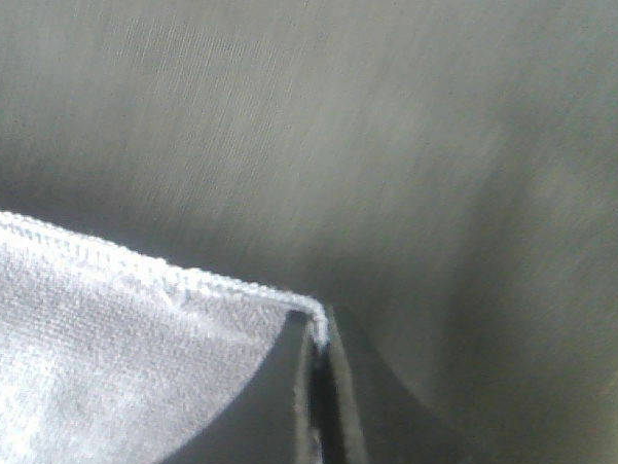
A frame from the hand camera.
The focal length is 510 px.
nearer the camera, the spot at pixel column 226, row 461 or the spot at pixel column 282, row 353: The spot at pixel column 226, row 461
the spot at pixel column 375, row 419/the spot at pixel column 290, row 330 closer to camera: The spot at pixel column 375, row 419
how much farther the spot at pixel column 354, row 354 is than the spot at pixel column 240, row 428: 2.2 cm
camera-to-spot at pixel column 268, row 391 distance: 8.2 cm
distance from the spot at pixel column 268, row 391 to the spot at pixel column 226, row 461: 1.9 cm
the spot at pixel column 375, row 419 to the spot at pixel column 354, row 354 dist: 2.0 cm
